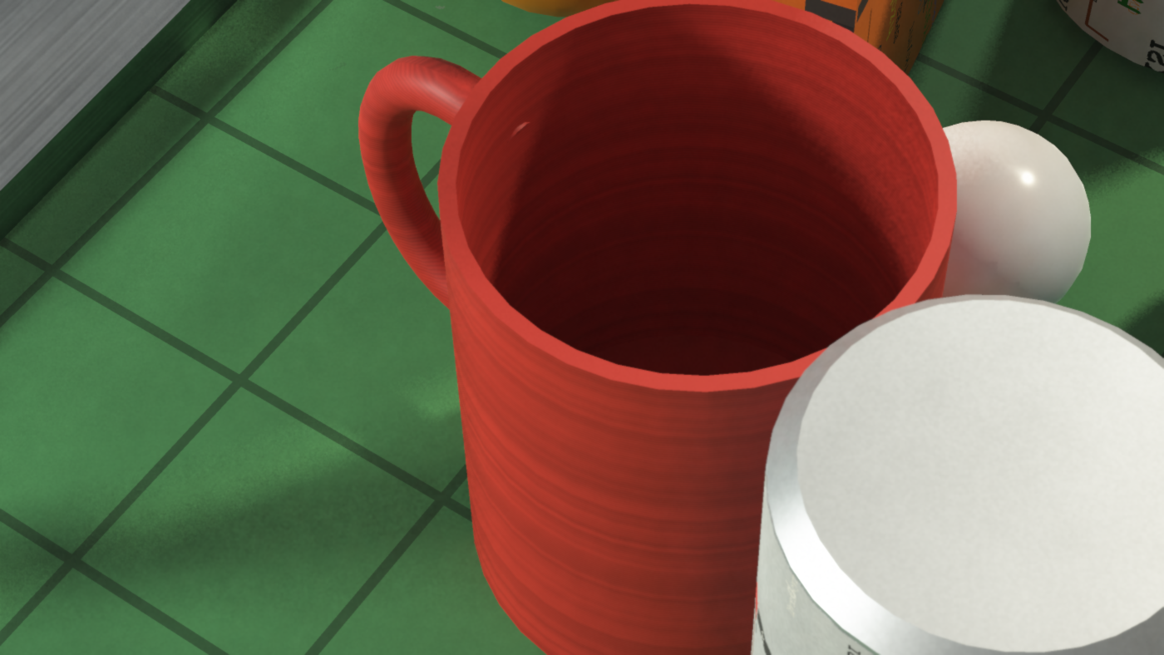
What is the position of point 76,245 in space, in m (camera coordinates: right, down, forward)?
(-0.109, -0.018, 0.513)

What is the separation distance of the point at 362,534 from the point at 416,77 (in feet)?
0.319

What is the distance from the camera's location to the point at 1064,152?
0.524 m

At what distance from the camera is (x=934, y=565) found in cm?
32.2

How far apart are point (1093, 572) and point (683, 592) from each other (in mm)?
107

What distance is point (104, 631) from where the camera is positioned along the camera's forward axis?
457mm

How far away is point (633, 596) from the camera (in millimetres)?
418

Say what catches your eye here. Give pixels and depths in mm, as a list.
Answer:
- mug [659, 259]: 470 mm

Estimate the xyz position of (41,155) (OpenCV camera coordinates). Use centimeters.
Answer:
(-11.6, -3.7, 51.4)

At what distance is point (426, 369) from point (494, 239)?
68 mm

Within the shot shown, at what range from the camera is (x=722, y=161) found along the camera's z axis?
1.464 feet

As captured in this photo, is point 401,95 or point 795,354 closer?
point 401,95

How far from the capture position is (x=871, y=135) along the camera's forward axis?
1.367 feet

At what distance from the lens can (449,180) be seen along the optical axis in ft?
1.282

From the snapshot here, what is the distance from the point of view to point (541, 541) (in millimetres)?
419

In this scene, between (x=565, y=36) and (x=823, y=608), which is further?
(x=565, y=36)

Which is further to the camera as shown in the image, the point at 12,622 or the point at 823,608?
the point at 12,622

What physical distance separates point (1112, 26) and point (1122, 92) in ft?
0.051
